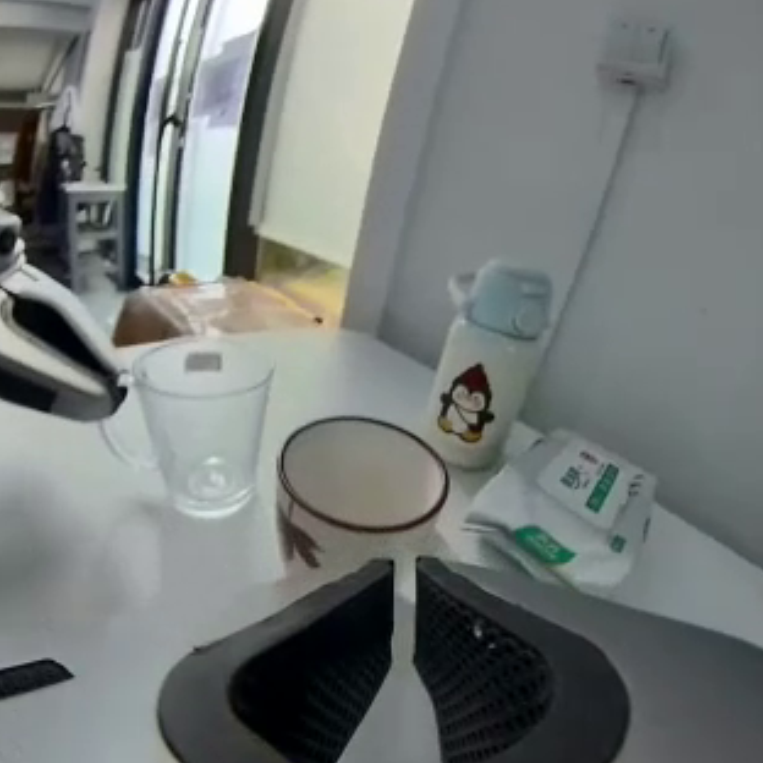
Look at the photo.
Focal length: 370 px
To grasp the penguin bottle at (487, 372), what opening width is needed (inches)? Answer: 3 in
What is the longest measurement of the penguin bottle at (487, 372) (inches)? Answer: 7 in
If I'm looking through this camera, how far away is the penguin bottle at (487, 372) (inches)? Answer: 11 in
